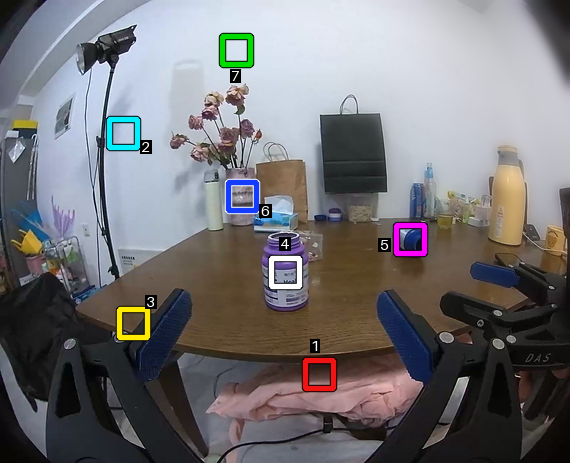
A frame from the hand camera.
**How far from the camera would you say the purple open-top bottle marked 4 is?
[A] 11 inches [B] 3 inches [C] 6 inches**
[A] 11 inches

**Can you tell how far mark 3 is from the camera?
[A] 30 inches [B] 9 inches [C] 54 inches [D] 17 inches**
[B] 9 inches

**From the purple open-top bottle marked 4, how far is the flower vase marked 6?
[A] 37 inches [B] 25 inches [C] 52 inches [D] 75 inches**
[B] 25 inches

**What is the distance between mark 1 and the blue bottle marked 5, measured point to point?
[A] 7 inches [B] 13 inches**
[B] 13 inches

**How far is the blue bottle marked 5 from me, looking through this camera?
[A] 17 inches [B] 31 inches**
[A] 17 inches

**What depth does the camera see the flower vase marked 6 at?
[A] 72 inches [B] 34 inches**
[B] 34 inches

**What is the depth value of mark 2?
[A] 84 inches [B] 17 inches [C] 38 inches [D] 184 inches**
[C] 38 inches

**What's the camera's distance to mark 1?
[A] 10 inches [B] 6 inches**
[A] 10 inches

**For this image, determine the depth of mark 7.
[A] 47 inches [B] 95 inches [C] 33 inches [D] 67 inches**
[C] 33 inches

